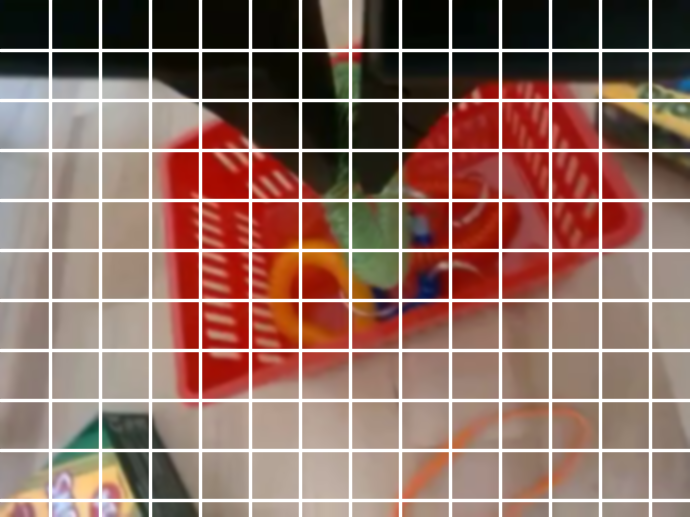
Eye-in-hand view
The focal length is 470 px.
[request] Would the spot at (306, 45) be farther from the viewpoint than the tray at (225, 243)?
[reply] no
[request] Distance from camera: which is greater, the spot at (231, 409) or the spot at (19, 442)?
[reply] the spot at (19, 442)
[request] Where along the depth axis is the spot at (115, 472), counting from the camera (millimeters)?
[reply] ~196 millimetres
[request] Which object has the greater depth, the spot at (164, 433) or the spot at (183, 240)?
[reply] the spot at (164, 433)
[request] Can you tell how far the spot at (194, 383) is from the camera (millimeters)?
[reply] ~160 millimetres
